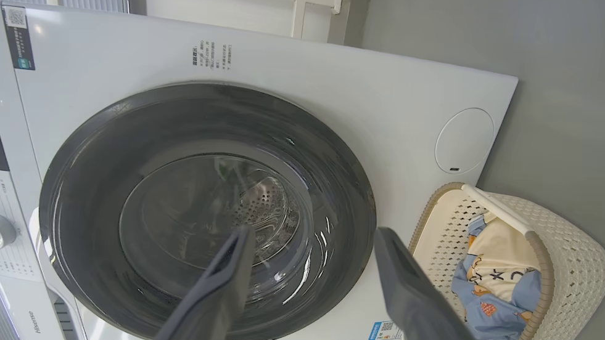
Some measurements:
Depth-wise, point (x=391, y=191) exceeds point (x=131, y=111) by 6.0 inches.
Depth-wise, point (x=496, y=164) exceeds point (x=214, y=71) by 5.5 inches.
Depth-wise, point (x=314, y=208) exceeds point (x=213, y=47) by 3.6 inches.
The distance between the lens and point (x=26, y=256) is 17.0 inches.
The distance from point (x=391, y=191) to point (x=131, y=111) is 14.9 inches.
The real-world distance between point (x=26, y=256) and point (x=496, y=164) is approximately 29.5 inches.
